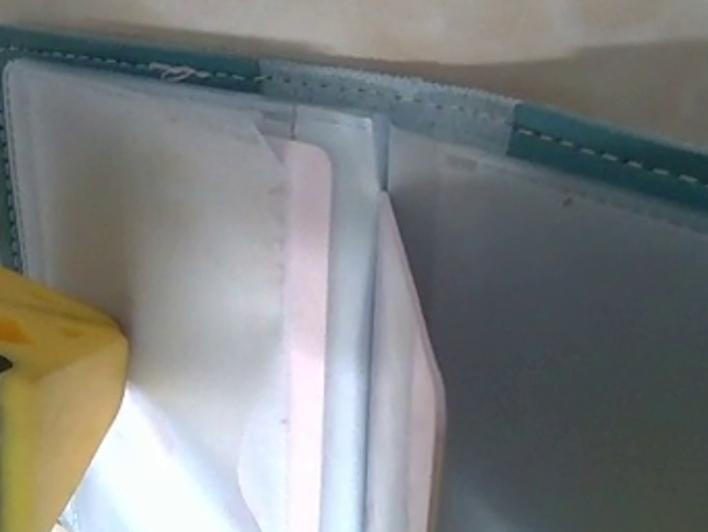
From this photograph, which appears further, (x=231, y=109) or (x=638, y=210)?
(x=231, y=109)

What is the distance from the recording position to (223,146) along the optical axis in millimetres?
120

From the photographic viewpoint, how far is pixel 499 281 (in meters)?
0.105

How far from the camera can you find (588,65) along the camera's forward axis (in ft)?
0.314

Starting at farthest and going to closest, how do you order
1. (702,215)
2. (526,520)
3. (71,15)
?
(71,15)
(526,520)
(702,215)

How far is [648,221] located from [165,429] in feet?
0.296

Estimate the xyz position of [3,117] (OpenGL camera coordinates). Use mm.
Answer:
(-61, 26, -144)

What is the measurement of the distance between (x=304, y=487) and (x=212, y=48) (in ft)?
0.227

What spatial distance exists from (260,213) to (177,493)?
5.9 centimetres

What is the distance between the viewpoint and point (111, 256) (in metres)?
0.139

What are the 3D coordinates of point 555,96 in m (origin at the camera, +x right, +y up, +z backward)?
(0.024, 0.020, -0.099)

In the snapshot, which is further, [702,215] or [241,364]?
[241,364]

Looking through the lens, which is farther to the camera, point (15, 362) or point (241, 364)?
point (241, 364)

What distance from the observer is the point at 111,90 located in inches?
5.04

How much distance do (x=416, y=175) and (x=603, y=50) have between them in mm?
27

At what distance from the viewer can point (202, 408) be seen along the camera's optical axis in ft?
0.449

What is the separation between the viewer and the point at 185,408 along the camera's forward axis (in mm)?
139

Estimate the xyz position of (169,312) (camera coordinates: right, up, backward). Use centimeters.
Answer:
(-3.0, -0.8, -13.5)

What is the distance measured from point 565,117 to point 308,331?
0.048m

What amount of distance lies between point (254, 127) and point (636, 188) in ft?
0.173

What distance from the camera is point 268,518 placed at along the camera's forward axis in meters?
0.137

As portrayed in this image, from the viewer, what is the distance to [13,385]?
102 mm

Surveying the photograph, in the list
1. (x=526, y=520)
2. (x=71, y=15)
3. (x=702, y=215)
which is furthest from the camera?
(x=71, y=15)
